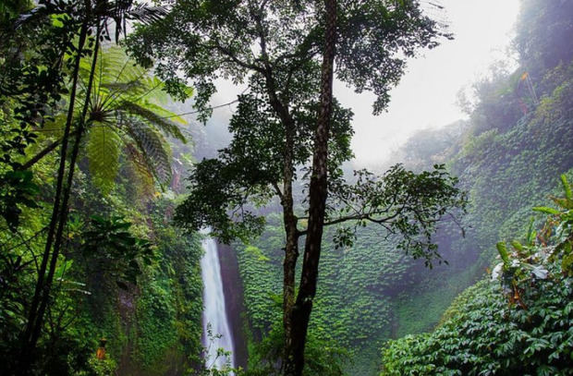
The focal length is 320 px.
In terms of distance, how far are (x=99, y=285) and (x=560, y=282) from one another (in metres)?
8.68

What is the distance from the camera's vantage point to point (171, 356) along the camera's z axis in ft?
27.7

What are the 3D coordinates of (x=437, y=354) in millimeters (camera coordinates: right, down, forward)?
(2433, 2679, 5195)

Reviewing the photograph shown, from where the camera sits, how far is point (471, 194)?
12805mm

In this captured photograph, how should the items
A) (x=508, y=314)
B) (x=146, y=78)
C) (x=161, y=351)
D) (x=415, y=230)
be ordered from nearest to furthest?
1. (x=415, y=230)
2. (x=508, y=314)
3. (x=146, y=78)
4. (x=161, y=351)

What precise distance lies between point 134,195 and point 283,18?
22.7 feet

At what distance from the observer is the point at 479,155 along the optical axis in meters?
13.5

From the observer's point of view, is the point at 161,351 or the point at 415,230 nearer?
the point at 415,230

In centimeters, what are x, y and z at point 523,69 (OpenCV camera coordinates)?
(1030, -514, 1402)

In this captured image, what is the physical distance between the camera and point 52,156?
21.0 ft

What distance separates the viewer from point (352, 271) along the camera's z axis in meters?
13.2

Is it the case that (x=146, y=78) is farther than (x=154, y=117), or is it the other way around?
(x=146, y=78)

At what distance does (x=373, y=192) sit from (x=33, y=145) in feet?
18.3

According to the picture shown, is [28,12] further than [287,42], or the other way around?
[287,42]

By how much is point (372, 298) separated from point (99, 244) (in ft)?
39.0

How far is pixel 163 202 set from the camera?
37.2 ft

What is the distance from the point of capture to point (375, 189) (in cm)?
429

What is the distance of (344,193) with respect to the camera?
4332 millimetres

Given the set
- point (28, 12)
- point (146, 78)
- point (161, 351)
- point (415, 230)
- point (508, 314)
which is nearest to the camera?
point (28, 12)

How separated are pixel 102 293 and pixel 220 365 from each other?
170 inches

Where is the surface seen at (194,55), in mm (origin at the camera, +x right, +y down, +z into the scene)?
(-1284, -1845, 4504)

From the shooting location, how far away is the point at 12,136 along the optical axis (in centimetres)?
510

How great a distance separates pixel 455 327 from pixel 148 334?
6999 millimetres
